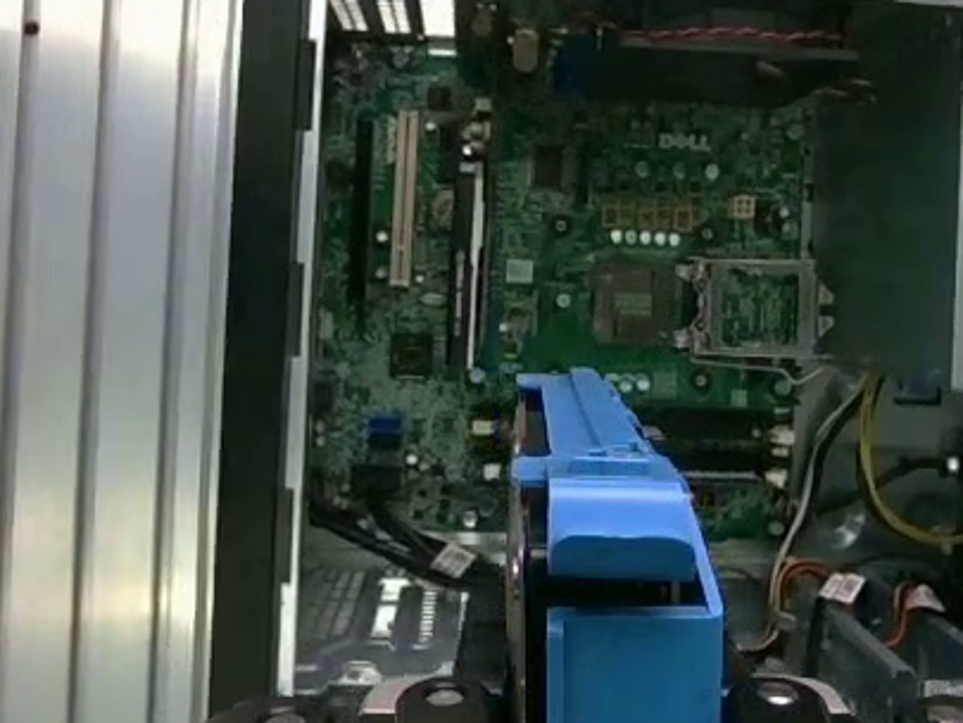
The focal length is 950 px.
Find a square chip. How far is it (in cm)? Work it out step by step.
Location: (636, 296)
Edges: (593, 303), (681, 303)
Size in pixels = 681 − 593 = 88 px
Actual size ≈ 4.5 cm
Depth = focal length × actual size / size in pixels = 950 × 4.5 / 88 = 48.6 cm
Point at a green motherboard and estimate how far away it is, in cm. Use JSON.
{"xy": [514, 224], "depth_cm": 47.5}
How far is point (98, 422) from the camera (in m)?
0.475
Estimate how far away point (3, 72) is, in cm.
47.6
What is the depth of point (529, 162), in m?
0.476
